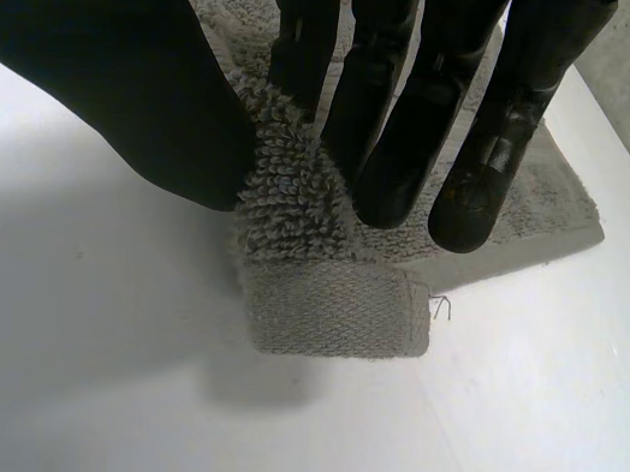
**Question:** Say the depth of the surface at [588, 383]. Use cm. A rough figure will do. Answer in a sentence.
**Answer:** From where the picture was taken, the surface at [588, 383] is about 26 cm away.

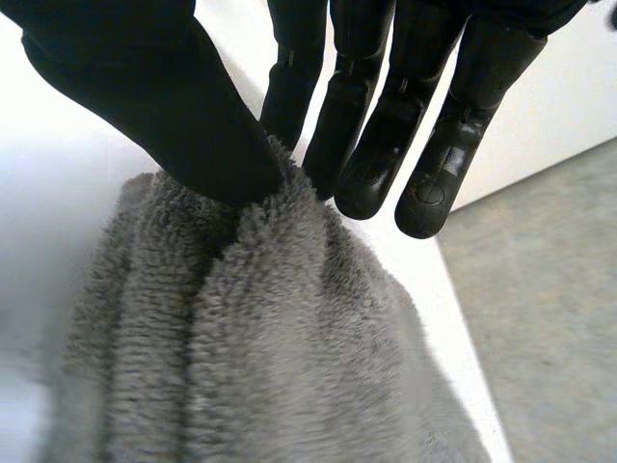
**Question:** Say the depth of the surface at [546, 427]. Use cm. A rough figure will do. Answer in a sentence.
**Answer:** From where the picture was taken, the surface at [546, 427] is about 56 cm away.

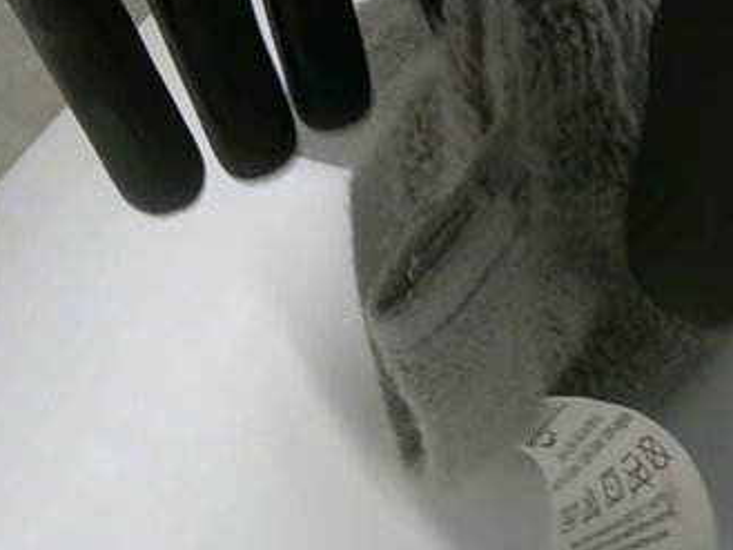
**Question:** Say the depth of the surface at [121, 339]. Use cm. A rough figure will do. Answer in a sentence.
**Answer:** From where the picture was taken, the surface at [121, 339] is about 35 cm away.

